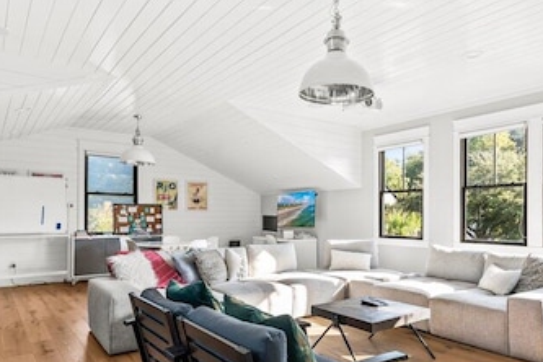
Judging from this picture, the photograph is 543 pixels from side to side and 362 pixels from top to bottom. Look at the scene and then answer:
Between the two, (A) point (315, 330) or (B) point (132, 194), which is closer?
(A) point (315, 330)

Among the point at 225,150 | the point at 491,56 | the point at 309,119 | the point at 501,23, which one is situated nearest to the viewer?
the point at 501,23

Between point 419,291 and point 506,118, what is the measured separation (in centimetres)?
238

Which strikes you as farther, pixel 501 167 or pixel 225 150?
pixel 225 150

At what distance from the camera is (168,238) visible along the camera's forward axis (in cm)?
787

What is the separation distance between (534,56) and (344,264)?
3.38m

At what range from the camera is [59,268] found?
7.85 metres

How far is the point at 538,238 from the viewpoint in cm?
471

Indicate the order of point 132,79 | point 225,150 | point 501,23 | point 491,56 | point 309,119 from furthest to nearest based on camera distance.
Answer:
point 225,150 > point 309,119 > point 132,79 > point 491,56 > point 501,23

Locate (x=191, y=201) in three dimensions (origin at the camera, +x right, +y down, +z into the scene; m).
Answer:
(-1.51, 0.45, 8.98)

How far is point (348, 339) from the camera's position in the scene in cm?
401

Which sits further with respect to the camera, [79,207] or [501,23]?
[79,207]

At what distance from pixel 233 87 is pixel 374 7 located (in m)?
2.39

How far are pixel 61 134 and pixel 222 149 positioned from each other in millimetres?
2648

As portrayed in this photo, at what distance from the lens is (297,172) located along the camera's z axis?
7.45 m

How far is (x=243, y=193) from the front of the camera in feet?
31.2

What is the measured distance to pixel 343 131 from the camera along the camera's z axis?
6.99 m

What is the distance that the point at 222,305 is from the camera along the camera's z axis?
2.22 metres

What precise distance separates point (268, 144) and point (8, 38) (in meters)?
3.80

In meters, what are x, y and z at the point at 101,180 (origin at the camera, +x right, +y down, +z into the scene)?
(-2.96, 0.04, 8.38)

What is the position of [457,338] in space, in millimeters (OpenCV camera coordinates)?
(1708, 1444, 3801)

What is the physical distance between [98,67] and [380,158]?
4098 mm

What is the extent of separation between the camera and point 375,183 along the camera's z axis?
22.4 feet
